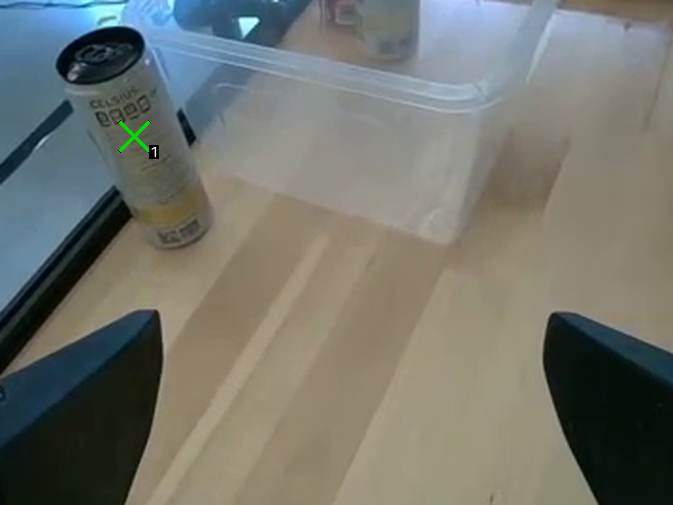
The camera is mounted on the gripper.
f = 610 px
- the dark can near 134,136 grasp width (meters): 0.05
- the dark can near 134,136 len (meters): 0.16
